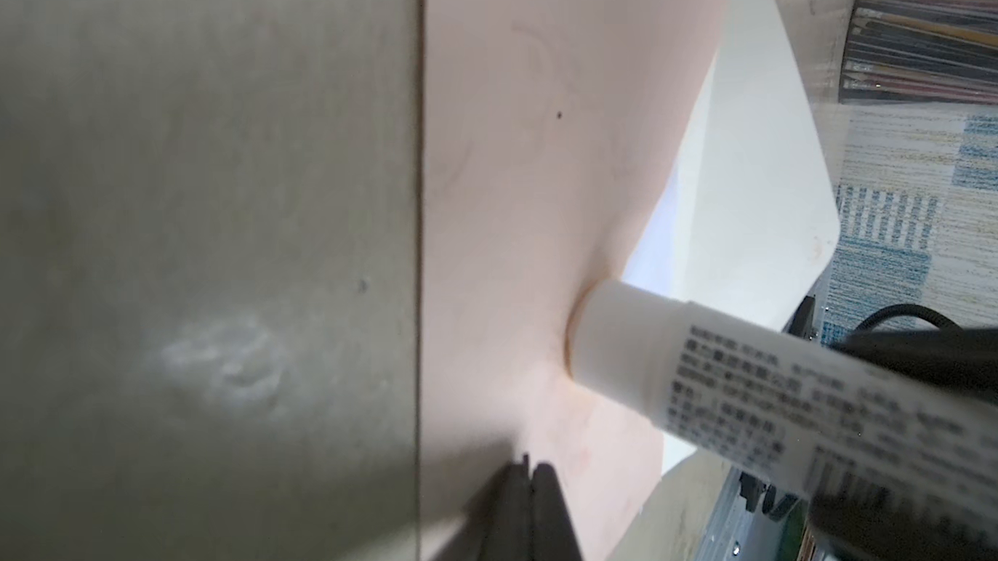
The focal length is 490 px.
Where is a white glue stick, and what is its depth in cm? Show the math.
Location: (816, 419)
Edges: (895, 510), (935, 388)
Size in the image = sqrt((935 - 895)^2 + (510 - 388)^2) = 128 px
True size: about 1.9 cm
Distance from the camera = focal length * true size / size in the image = 490 * 1.9 / 128 = 7.3 cm
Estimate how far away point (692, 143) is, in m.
0.13
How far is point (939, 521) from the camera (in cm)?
6.9
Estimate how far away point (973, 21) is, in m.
0.35
